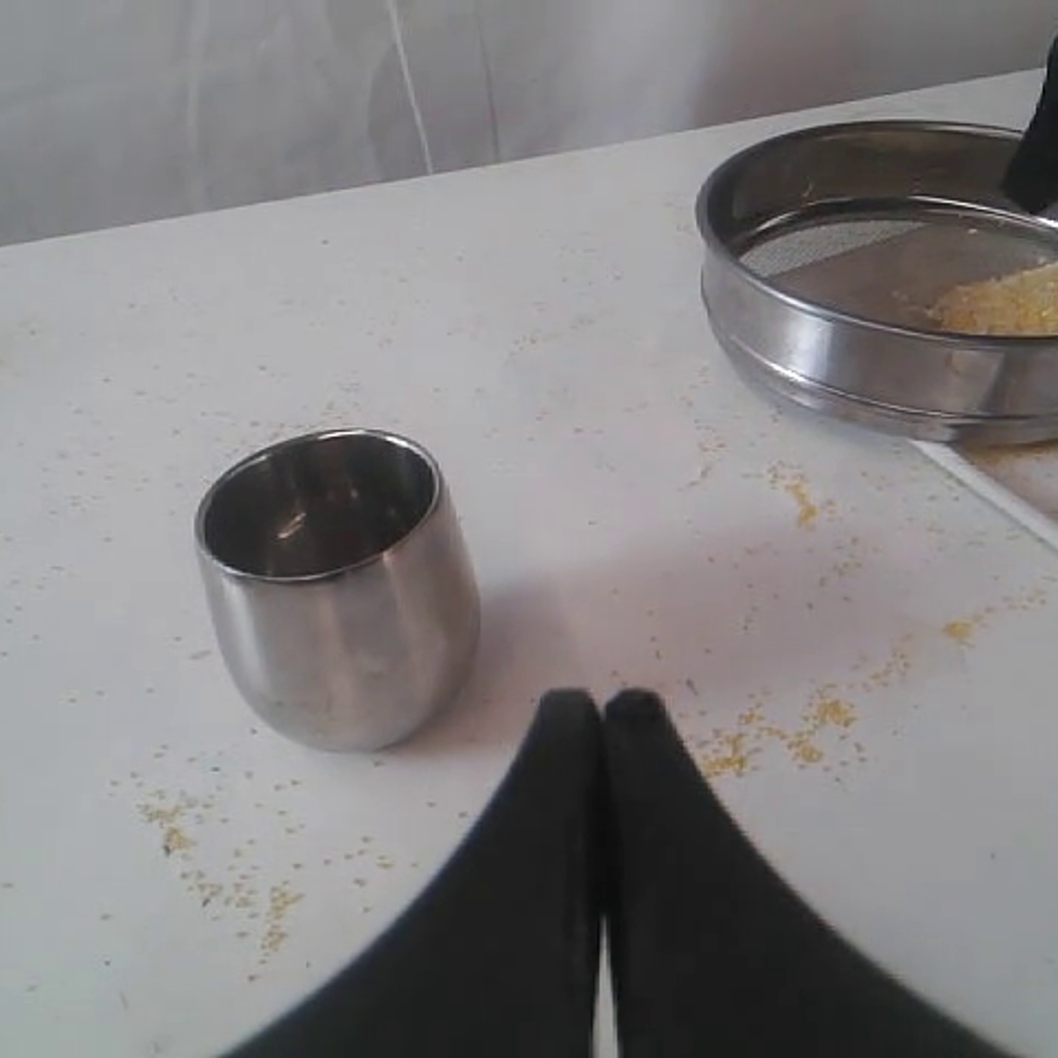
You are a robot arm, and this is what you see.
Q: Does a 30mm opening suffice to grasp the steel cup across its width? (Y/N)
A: N
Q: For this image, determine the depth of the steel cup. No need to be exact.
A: About 263mm from the camera.
